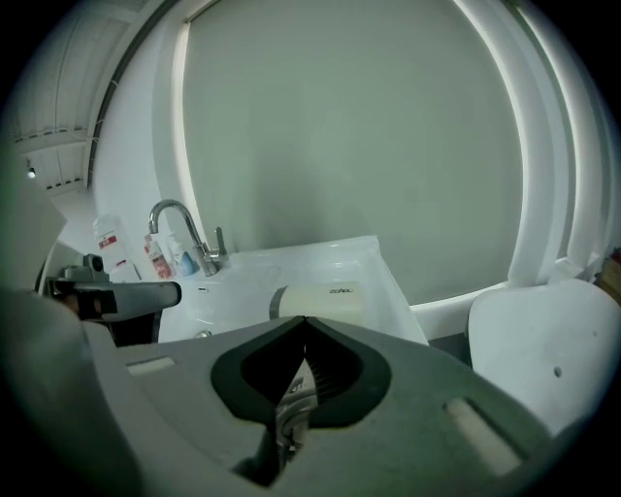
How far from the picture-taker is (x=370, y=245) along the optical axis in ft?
1.150

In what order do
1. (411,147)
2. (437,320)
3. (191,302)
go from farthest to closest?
(437,320) > (191,302) > (411,147)

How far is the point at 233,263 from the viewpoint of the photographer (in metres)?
0.444

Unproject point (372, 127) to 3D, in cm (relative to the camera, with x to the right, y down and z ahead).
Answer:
(18.4, -35.9, 34.8)

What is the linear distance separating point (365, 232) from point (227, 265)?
18.51 inches

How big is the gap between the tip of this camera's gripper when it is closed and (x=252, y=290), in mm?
311

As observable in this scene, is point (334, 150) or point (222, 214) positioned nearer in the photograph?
point (334, 150)

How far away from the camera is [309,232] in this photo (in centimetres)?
51.3

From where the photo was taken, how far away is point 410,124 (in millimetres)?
314

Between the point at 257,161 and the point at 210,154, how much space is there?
10.08 inches

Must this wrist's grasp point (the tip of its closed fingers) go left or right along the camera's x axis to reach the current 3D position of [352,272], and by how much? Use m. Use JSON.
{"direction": "right", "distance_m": 0.109}

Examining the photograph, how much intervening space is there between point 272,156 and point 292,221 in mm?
239

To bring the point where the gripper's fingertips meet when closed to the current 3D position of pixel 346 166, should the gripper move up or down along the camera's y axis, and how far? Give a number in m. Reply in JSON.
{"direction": "up", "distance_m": 0.301}

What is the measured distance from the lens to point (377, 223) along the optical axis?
451 millimetres

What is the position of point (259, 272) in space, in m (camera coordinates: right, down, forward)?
(-0.151, 0.074, 0.416)

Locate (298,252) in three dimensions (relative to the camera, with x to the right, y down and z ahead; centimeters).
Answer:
(-3.4, 1.6, 40.8)

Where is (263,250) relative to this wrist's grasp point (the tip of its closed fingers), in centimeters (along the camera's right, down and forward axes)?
(-13.9, -4.1, 33.3)

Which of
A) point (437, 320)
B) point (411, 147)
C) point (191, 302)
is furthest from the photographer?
point (437, 320)

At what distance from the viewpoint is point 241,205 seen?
0.537m

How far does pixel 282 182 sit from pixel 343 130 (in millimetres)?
254

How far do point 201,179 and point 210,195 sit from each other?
9.4 centimetres

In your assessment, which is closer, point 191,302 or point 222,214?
point 191,302

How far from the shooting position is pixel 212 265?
0.422 metres

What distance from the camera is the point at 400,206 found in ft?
1.361

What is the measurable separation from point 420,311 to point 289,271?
637 millimetres

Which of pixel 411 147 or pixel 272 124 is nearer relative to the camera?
pixel 411 147

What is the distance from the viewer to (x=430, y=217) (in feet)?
1.319
